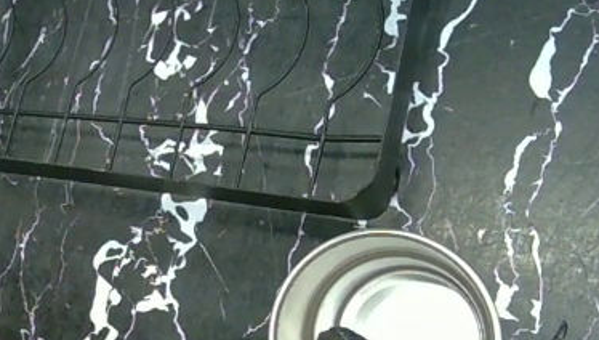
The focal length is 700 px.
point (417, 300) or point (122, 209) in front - Point (417, 300).
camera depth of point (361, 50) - 0.36 metres.
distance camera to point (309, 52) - 0.36 metres.
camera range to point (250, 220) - 0.35 metres.
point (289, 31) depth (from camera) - 0.37 metres.
